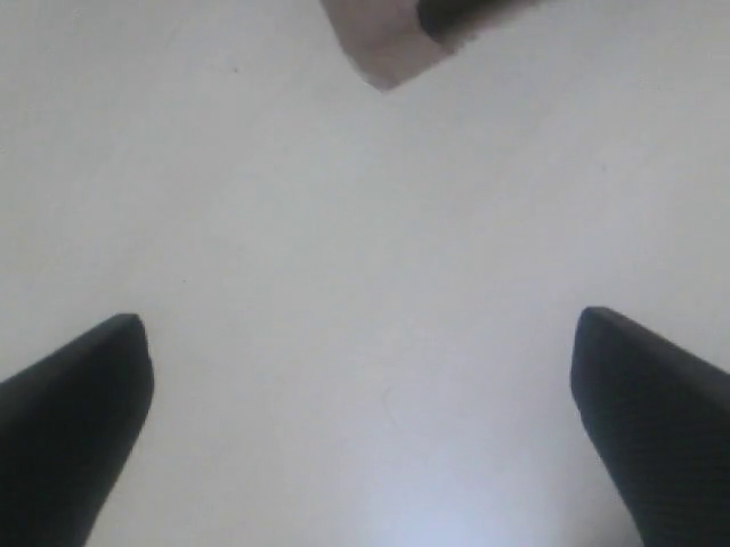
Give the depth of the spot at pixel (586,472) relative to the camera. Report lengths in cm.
Around 28.6 cm
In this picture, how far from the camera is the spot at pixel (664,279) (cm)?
Around 24.2 cm
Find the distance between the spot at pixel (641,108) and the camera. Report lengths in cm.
Around 21.2 cm
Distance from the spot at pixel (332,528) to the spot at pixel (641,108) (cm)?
Around 25.4 cm
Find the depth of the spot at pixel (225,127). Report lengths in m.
Around 0.218 m
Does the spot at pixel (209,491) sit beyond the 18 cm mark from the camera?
Yep
